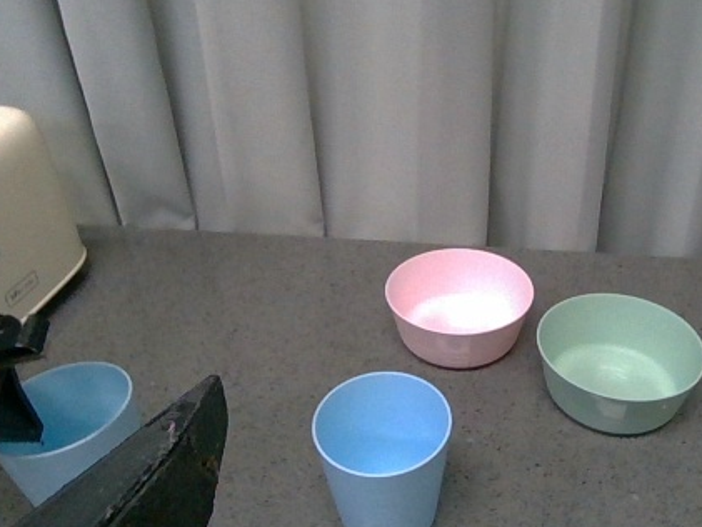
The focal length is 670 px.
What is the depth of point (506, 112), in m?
0.65
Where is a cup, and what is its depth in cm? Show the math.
Position in the image: (384, 424)
Edges: (317, 449), (442, 472)
Span in the image = sqrt((442 - 317)^2 + (472 - 449)^2) = 127 px
Physical span: about 7.1 cm
Distance = focal length * physical span / span in the image = 670 * 7.1 / 127 = 37.5 cm
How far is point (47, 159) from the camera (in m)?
0.58
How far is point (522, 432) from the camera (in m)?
0.47
